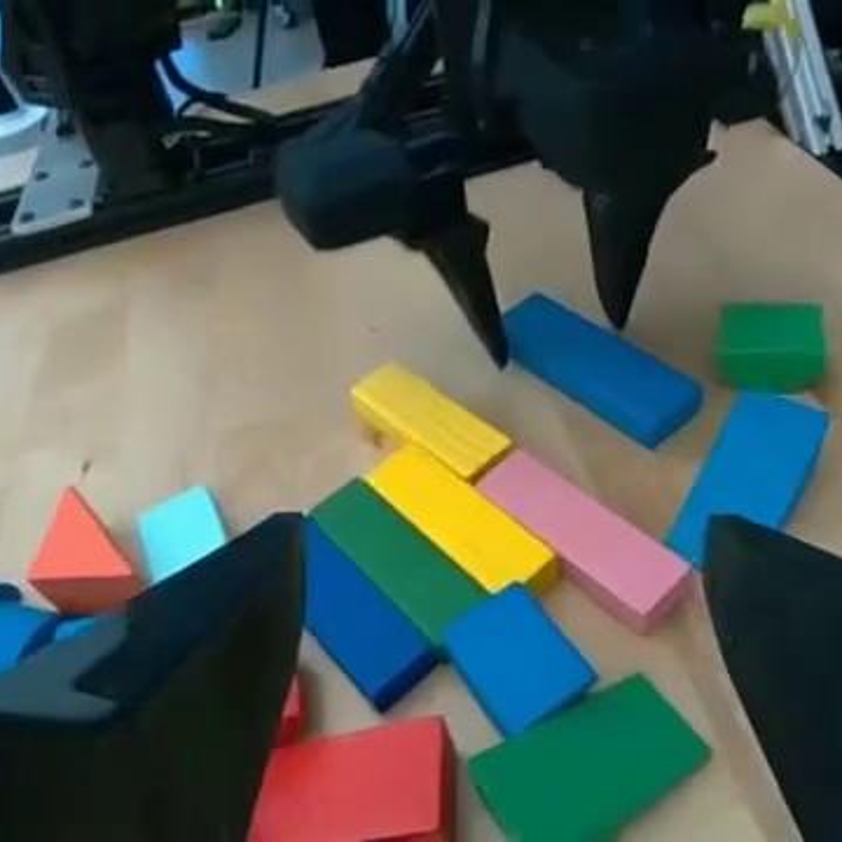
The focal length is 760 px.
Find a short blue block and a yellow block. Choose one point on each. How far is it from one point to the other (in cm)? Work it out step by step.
Short blue block: pixel (765, 452), depth: about 24.7 cm
Yellow block: pixel (468, 527), depth: about 25.2 cm
Difference across the image: about 10.0 cm
Depth difference = 25.2 - 24.7 = 0.5 cm
Distance = sqrt(difference across the image^2 + depth difference^2) = sqrt(10.0^2 + 0.5^2) = 10.0 cm
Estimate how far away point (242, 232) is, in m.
0.44
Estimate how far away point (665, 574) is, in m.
0.23
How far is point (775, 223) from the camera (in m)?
0.36
